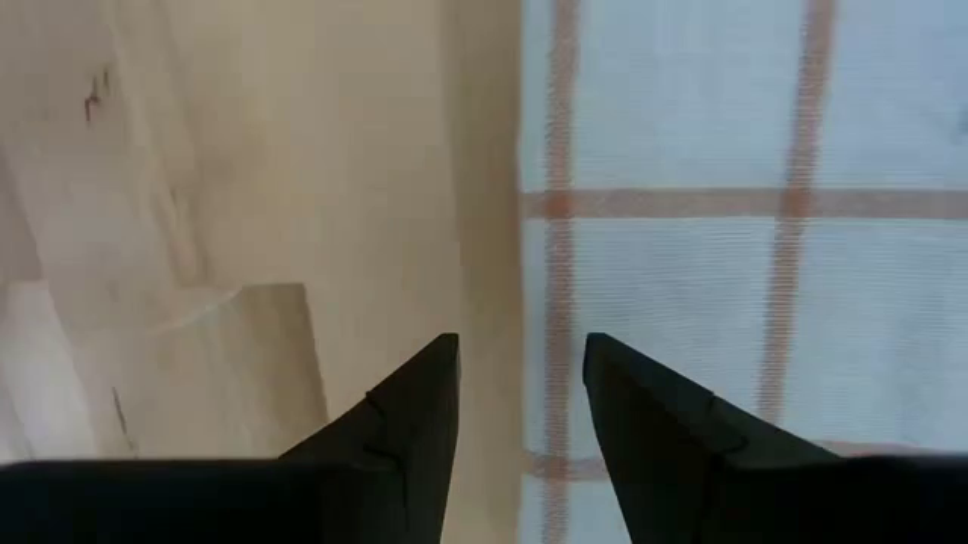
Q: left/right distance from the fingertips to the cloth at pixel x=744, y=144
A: right: 54 millimeters
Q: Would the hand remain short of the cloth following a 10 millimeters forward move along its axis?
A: yes
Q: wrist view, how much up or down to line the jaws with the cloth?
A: up: 44 millimeters
